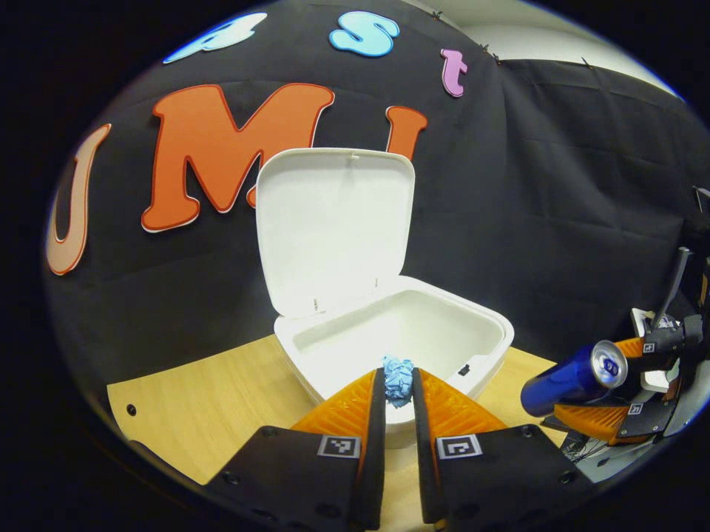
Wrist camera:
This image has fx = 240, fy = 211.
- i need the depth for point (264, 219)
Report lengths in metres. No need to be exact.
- 0.20 metres
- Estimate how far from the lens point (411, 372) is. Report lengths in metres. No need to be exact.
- 0.13 metres
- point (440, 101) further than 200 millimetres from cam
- yes
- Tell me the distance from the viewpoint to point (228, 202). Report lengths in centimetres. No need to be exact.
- 38 centimetres
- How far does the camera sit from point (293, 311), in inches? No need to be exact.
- 10 inches
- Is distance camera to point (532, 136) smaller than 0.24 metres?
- no
